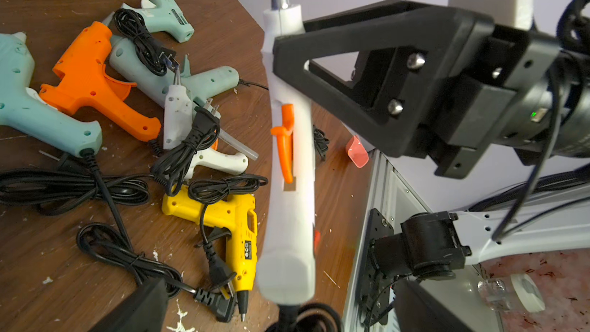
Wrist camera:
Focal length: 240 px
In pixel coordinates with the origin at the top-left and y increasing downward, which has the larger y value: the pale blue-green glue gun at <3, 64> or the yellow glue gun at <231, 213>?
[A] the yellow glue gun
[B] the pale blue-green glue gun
[A]
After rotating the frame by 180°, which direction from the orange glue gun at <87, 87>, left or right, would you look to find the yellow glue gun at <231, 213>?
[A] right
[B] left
[B]
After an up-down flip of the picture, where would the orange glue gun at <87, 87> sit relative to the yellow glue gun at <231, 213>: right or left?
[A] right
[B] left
[B]
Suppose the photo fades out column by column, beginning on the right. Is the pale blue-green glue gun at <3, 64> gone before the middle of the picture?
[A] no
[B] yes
[A]
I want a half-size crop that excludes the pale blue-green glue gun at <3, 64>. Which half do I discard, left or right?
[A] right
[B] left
[B]
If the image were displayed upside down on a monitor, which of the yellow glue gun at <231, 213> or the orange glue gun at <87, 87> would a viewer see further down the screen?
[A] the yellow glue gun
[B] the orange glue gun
[B]
